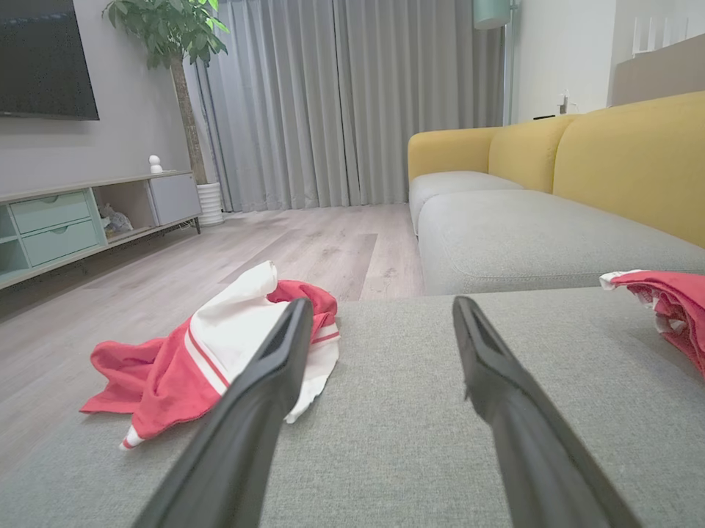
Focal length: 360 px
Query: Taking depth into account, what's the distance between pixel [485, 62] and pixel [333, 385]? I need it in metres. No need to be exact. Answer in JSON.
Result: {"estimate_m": 3.81}
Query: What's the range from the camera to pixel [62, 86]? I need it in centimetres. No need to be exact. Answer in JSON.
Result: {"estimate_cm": 214}
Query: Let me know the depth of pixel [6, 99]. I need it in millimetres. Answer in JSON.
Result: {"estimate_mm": 1827}
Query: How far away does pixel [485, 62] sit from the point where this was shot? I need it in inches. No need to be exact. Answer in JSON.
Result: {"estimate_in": 130}
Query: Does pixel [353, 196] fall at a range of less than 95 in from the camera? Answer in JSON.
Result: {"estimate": false}
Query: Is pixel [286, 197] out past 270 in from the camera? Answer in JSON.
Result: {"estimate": false}
